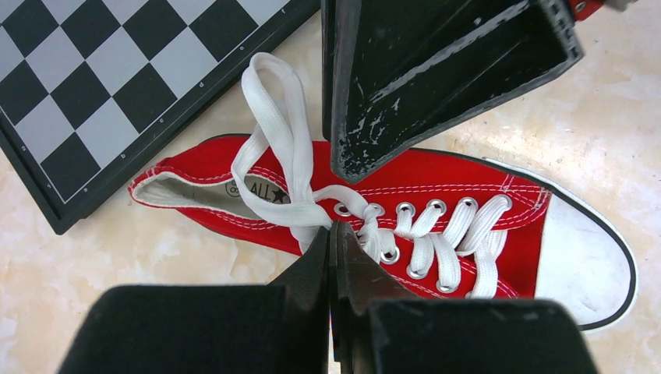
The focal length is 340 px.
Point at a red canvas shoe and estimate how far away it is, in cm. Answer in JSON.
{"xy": [474, 230], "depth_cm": 16.0}
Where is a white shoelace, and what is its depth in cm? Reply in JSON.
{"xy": [302, 216], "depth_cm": 13.2}
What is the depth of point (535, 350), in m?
0.032
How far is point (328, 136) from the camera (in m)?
0.146
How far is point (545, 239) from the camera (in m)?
0.160
